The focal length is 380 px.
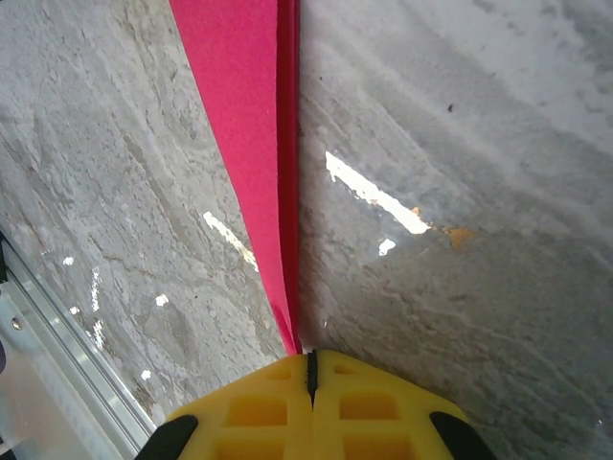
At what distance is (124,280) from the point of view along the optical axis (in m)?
0.15

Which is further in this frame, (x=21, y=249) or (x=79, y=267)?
(x=21, y=249)

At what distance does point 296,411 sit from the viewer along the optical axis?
0.07m

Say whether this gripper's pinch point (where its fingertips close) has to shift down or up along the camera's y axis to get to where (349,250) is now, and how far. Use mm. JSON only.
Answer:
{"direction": "up", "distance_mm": 31}

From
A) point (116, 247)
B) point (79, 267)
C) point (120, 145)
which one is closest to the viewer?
point (120, 145)

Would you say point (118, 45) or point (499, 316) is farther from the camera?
point (118, 45)

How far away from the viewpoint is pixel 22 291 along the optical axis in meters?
0.25

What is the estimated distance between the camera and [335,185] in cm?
7.6

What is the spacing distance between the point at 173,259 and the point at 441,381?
88 mm

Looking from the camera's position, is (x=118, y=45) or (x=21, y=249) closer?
(x=118, y=45)

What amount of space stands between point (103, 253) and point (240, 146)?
0.10 m

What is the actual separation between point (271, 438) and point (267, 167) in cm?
5.2

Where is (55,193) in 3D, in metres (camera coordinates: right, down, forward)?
(-0.114, -0.017, 0.167)

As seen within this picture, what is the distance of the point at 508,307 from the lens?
63mm

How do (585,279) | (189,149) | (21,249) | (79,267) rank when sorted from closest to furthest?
(585,279) → (189,149) → (79,267) → (21,249)

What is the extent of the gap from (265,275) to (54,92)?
11.6 centimetres

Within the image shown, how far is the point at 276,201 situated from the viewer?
8.3cm

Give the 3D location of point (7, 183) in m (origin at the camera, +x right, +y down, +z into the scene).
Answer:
(-0.165, -0.026, 0.204)

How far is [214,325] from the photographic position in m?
0.12

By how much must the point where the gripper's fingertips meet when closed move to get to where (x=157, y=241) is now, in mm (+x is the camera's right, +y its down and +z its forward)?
(-52, -32, 32)

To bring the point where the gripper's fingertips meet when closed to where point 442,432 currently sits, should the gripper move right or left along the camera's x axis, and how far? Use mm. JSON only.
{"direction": "right", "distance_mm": 20}

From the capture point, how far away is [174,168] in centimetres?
10.7

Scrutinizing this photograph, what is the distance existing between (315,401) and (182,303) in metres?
0.07

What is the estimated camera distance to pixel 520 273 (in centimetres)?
6.0

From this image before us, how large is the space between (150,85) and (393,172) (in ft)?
0.24

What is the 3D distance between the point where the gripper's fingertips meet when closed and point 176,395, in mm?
88

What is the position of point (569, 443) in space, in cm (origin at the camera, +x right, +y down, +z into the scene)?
(4.5, 3.7, 6.4)
